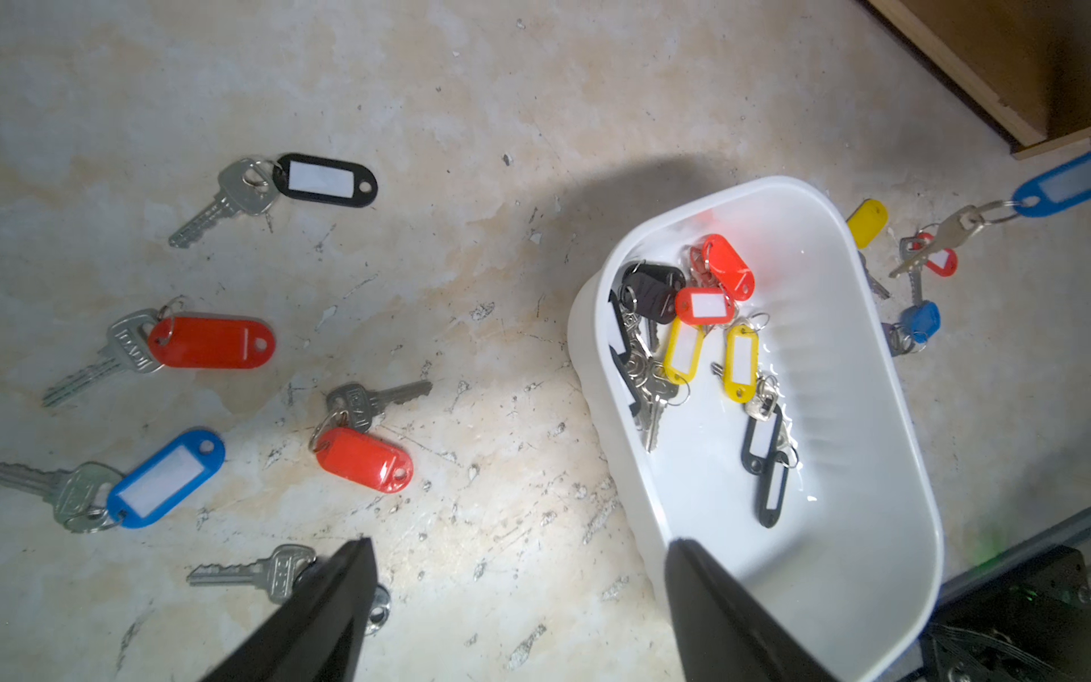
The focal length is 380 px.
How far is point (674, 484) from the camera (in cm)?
23.8
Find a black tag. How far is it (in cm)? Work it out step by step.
Position in the image: (324, 186)
Endpoints: (322, 202), (328, 159)
Apparent size = √((328 − 322)² + (202 − 159)²) = 43 px
True size ≈ 2.2 cm
Depth = focal length × true size / apparent size = 380 × 2.2 / 43 = 19.4 cm
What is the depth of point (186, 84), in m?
0.184
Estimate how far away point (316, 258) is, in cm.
19.5
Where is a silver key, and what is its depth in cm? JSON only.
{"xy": [244, 195], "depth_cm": 18.8}
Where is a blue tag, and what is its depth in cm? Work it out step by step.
Position in the image: (183, 465)
Endpoints: (150, 458), (182, 499)
Apparent size = √((182 − 150)² + (499 − 458)²) = 52 px
True size ≈ 2.2 cm
Depth = focal length × true size / apparent size = 380 × 2.2 / 52 = 16.1 cm
